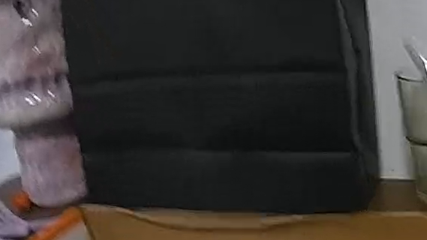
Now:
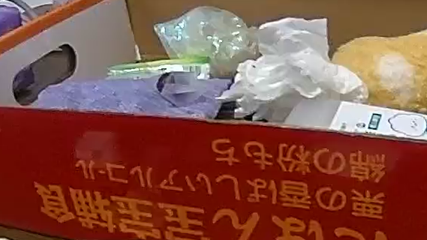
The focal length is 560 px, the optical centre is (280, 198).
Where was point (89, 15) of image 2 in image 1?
out of view
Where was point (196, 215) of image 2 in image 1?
out of view
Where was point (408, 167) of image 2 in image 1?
out of view
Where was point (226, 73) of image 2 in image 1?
out of view
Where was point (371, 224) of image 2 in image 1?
out of view
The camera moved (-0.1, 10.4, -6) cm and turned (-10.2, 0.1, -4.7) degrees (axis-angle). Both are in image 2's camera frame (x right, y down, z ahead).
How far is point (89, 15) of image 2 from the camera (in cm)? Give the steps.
Same point in image 1: out of view, so can't triangulate
Depth by eye ≈ 38.4 cm
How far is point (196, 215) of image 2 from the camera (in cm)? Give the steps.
Same point in image 1: out of view, so can't triangulate
Depth by eye ≈ 21.5 cm
